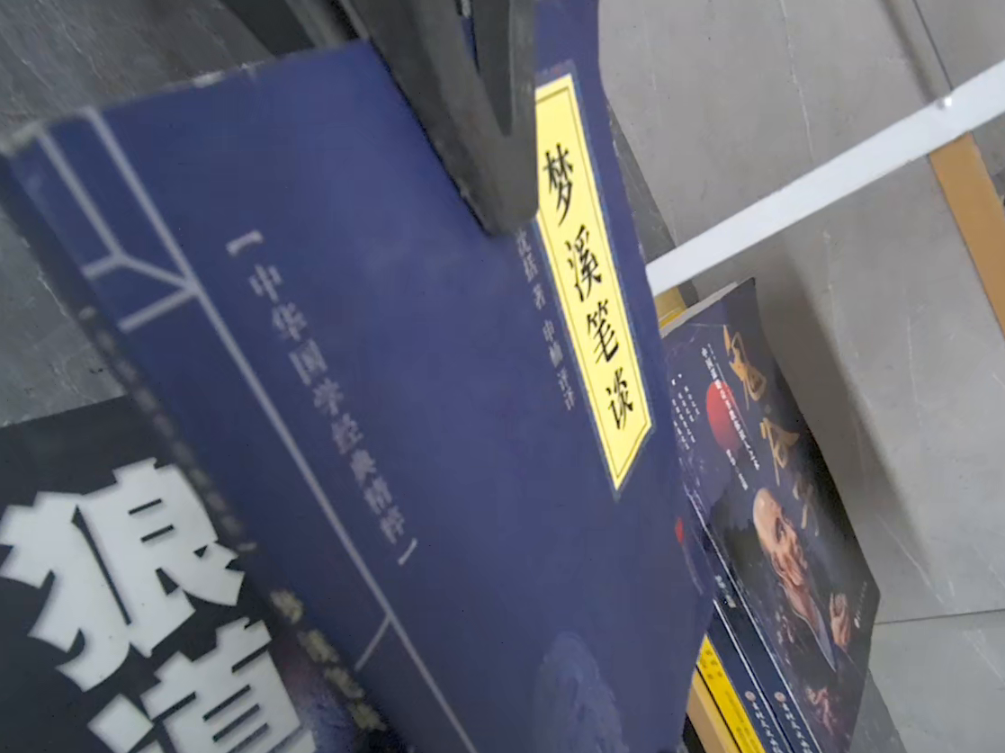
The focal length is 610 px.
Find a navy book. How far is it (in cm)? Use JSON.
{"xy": [757, 474], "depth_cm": 30.6}
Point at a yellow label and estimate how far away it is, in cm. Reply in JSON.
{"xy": [570, 212], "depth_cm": 14.7}
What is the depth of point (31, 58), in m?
0.196
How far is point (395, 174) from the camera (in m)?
0.084
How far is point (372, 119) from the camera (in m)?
0.080
